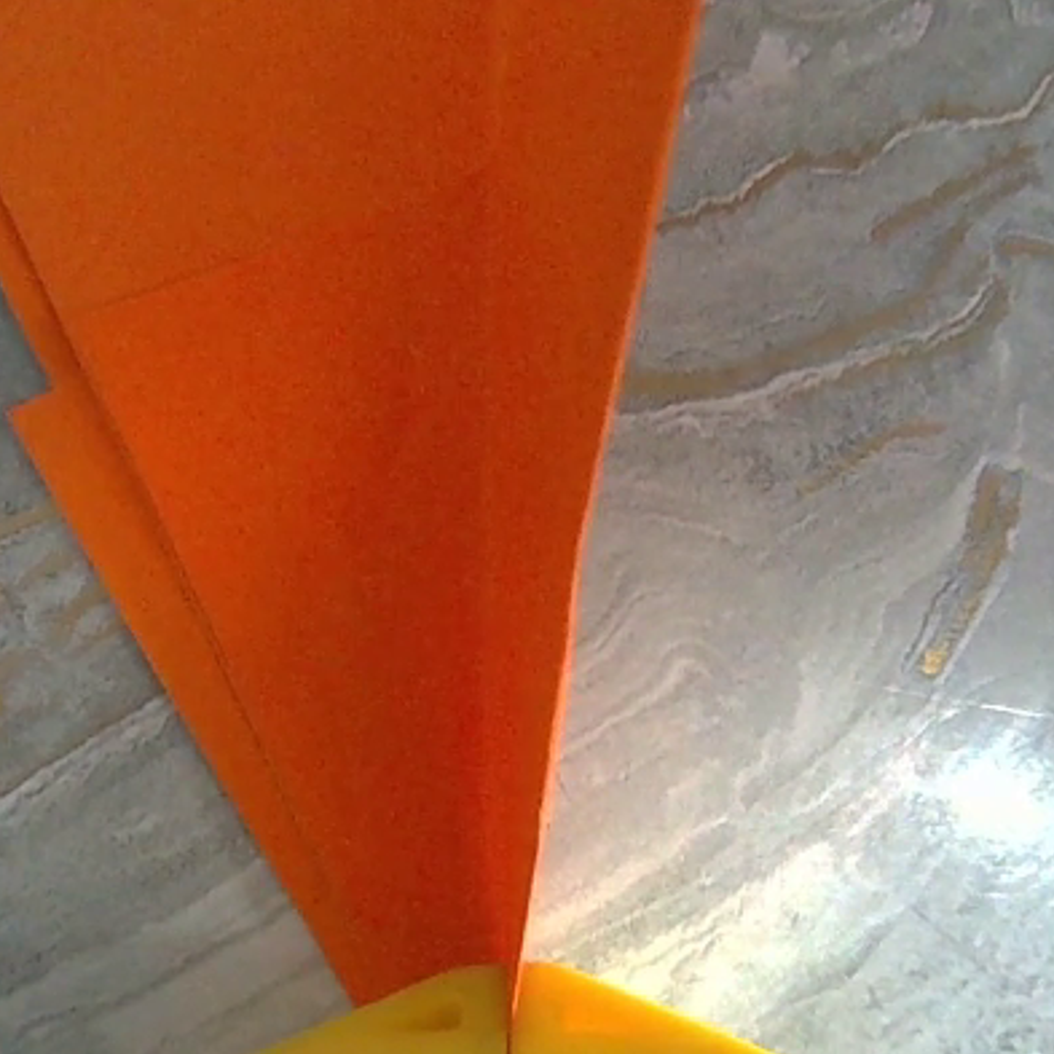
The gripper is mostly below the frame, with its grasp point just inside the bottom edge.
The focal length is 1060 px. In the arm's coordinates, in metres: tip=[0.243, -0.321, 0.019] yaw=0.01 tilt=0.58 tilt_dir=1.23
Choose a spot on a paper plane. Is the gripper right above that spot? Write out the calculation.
Paper plane: at (382, 497)
Going straight down, the gripper lands at: (495, 1019)
Error right in the picture ≈ -0.011 m
Error up in the picture ≈ 0.047 m
Picture right, in the arm's axes = (cos(yaw), sin(yaw)) = (cos(0.01), sin(0.01)) = (1.000, 0.010)
Picture up, in the arm's axes = (-sin(yaw), cos(yaw)) = (-0.010, 1.000)
Move = error right × picture right + error up × picture up = -0.011 × (1.000, 0.010) + 0.047 × (-0.010, 1.000) = (-0.011, 0.047) m
Target = tip + move = (0.243, -0.321) + (-0.011, 0.047) = (0.232, -0.274) m
Distance to move = √((-0.011)² + 0.047²) = 0.048 m
Lined up (within 0.02 m)? 0.048 ≥ 0.02, so no
